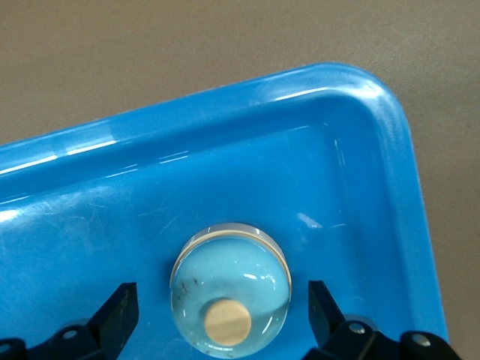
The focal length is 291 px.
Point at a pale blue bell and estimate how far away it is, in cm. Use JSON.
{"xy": [230, 293], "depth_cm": 12.6}
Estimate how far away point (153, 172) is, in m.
0.16
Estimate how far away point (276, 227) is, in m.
0.16
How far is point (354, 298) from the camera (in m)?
0.16
